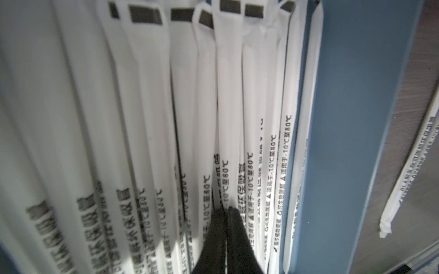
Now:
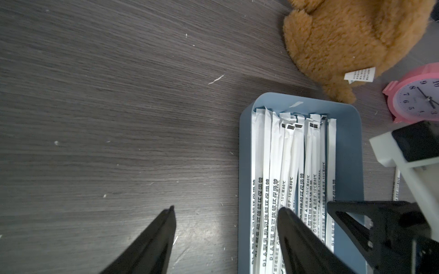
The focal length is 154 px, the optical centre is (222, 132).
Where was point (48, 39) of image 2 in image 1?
out of view
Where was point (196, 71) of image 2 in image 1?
out of view
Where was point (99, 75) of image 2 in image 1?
out of view
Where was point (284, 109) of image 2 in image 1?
out of view
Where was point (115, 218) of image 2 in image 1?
out of view
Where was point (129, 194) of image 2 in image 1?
out of view
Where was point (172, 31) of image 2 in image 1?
out of view
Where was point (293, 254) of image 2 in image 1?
on the gripper
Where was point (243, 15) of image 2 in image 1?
out of view
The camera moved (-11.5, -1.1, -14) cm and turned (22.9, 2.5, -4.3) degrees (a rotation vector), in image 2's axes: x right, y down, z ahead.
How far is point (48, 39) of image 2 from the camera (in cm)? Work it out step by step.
Match in image 1: out of view, so can't triangulate
Depth ~ 13.3 cm
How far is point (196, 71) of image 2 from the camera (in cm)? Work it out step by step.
Match in image 1: out of view, so can't triangulate
Depth ~ 18.0 cm
